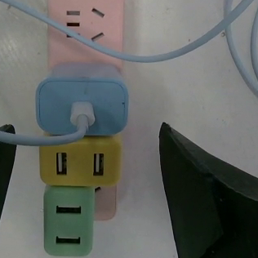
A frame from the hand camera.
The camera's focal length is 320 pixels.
Query: Tell me the distance between the camera and the blue adapter located at (55, 103).
A) 7 centimetres B) 15 centimetres
Result: B
Query: Length of the straight line joining the blue adapter located at (55, 103) and the green adapter located at (69, 223)?
A) 6 centimetres B) 3 centimetres
Result: A
Query: Does the green adapter located at (69, 223) stretch wider than 5 centimetres?
A) Yes B) No
Result: B
Query: From this vantage point, how far off is the green adapter located at (69, 223)?
A) 16 centimetres B) 10 centimetres C) 25 centimetres D) 7 centimetres
Result: A
